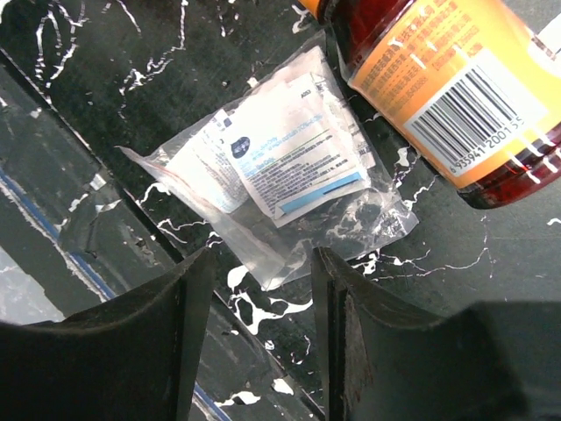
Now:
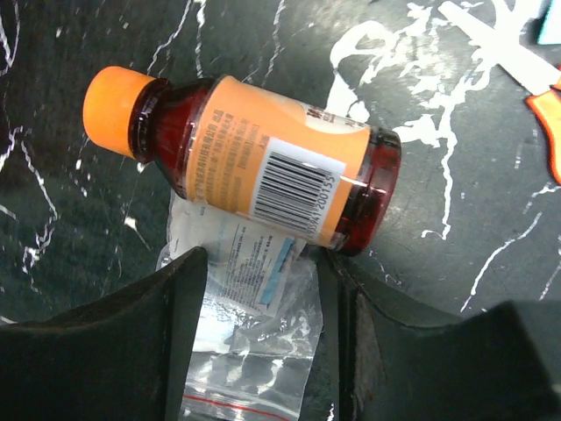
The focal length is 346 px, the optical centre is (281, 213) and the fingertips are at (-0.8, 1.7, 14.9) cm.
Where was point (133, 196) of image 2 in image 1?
[272, 56]
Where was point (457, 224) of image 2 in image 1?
out of view
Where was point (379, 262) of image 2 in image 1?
[486, 231]
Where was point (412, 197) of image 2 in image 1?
out of view
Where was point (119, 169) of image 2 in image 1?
[273, 21]
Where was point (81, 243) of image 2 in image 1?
[191, 85]
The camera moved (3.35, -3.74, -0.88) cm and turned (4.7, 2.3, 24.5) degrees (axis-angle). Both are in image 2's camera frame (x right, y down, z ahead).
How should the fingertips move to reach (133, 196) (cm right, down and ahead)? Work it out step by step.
Match in image 1: (272, 56)
Lens distortion: small
Corrected for the turn = (272, 56) rotated by (-4.7, -2.3, -24.5) degrees = (202, 108)
Parallax in y = 108 - 196 = -88 px
Pixels from centre = 108 - 213 = -105 px
Depth = (focal length * move down - pixels from centre * move ahead) / parallax = (346 * (-3.74) - (-105) * (-0.88)) / (-88) = (-1294.04 - 92.4) / (-88) = -1386.44 / (-88) = 15.8 cm
Right of the camera = (x - centre x) * depth / focal length = (133 - 281) * 15.8 / 346 = -6.8 cm
Down from the camera = (y - centre y) * depth / focal length = (196 - 213) * 15.8 / 346 = -0.8 cm
Offset = (right, down, depth) - fingertips = (-6.8, -0.8, 15.8) - (-0.8, 1.7, 14.9) = (-6.0, -2.5, 0.9) cm
Between the fingers? no
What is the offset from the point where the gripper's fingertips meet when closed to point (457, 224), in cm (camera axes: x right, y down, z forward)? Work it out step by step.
Match in image 1: out of view, so can't triangulate
Estimated depth: about 14.3 cm
Right of the camera = (x - centre x) * depth / focal length = (457 - 281) * 14.3 / 346 = 7.3 cm
Down from the camera = (y - centre y) * depth / focal length = (224 - 213) * 14.3 / 346 = 0.5 cm
Offset = (right, down, depth) - fingertips = (7.3, 0.5, 14.3) - (-0.8, 1.7, 14.9) = (8.1, -1.2, -0.6) cm
Between the fingers? no
